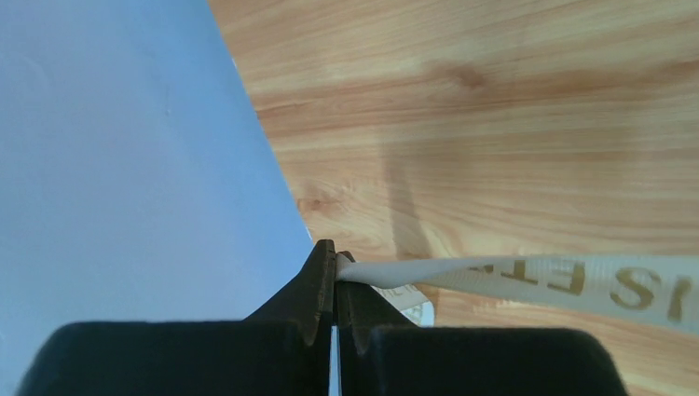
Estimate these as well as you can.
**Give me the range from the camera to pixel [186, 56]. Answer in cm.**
I'd say 19.9 cm.

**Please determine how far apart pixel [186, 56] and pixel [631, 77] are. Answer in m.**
I get 0.185 m.

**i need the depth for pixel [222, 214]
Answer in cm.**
Roughly 22.1 cm from the viewpoint.

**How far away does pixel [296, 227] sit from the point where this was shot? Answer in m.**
Approximately 0.250 m.

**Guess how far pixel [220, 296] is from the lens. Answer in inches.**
8.9 in, roughly.

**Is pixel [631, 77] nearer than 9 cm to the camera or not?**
No

